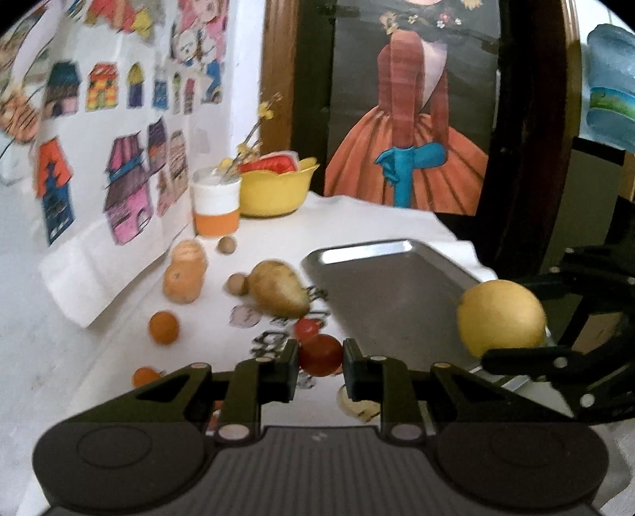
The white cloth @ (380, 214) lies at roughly 63.0 cm from the camera.
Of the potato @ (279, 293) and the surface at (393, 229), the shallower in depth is the potato @ (279, 293).
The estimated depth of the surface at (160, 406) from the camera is 6.5 cm.
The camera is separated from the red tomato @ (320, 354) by 13.8 cm.
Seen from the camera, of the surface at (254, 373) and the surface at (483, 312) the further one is the surface at (483, 312).
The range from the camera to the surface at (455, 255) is 46.7 cm.
